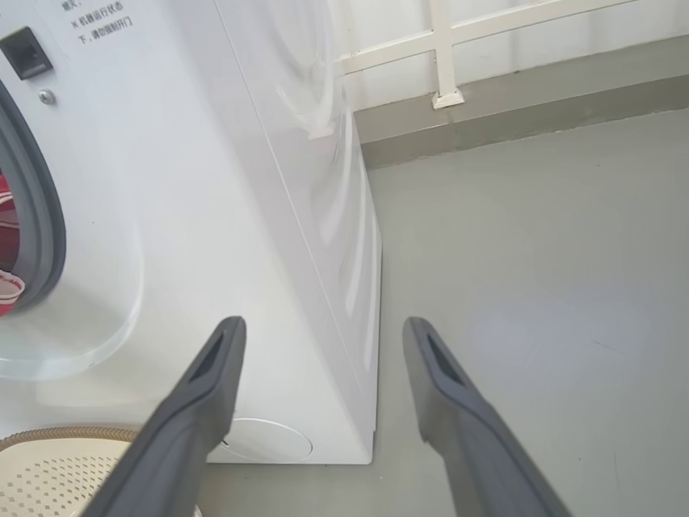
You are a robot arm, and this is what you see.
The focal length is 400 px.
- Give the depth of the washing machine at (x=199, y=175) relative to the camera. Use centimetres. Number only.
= 20.8
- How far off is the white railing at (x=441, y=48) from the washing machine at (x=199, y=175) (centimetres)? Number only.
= 84.1
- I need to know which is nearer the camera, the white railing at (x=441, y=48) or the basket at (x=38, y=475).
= basket
